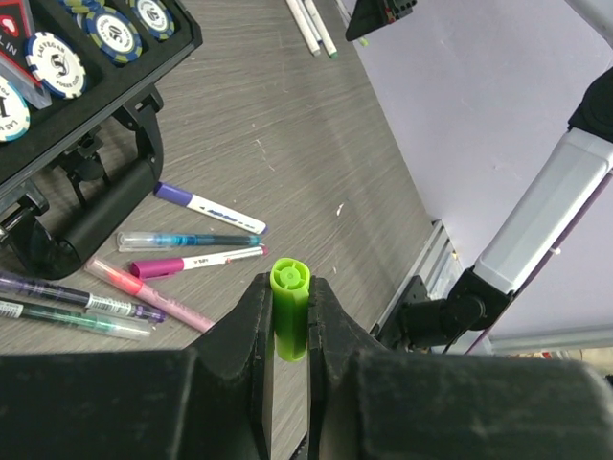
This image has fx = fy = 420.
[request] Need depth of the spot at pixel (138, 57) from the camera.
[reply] Somewhere near 29.2 centimetres.
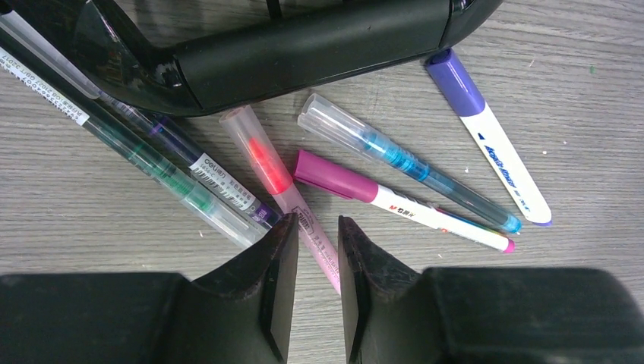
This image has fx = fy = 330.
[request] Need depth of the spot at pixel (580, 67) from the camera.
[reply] Somewhere near 15.2 centimetres.
